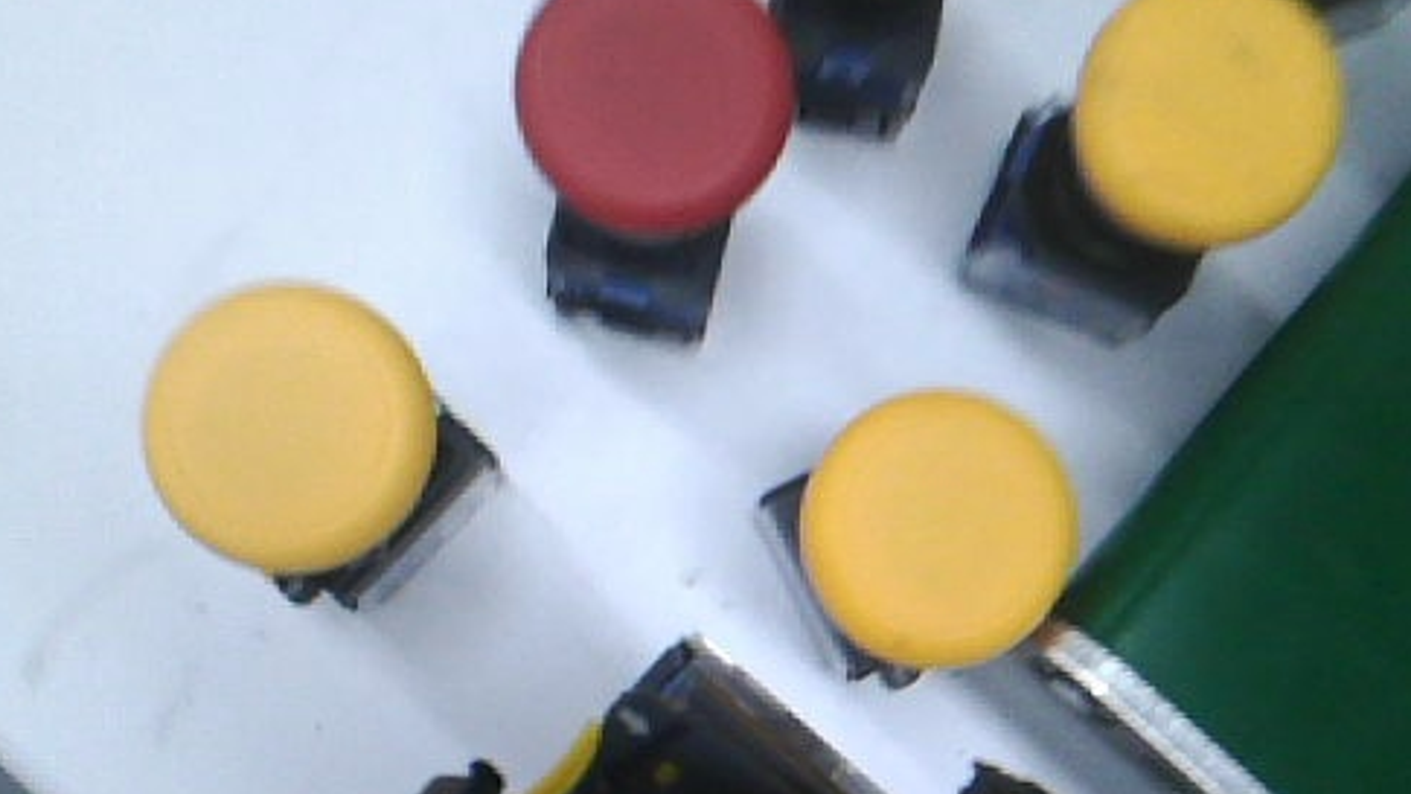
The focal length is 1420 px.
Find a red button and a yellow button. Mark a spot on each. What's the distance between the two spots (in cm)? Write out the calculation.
Red button: at (656, 74), depth: about 19.6 cm
Yellow button: at (941, 513), depth: about 19.6 cm
Gap in the image plane: about 7.2 cm
Depth gap = 19.6 - 19.6 = 0.0 cm
Distance = sqrt(gap in the image plane^2 + depth gap^2) = sqrt(7.2^2 + 0.0^2) = 7.2 cm
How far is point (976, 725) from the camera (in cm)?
27.2
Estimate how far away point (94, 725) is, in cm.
26.1
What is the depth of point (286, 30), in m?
0.27
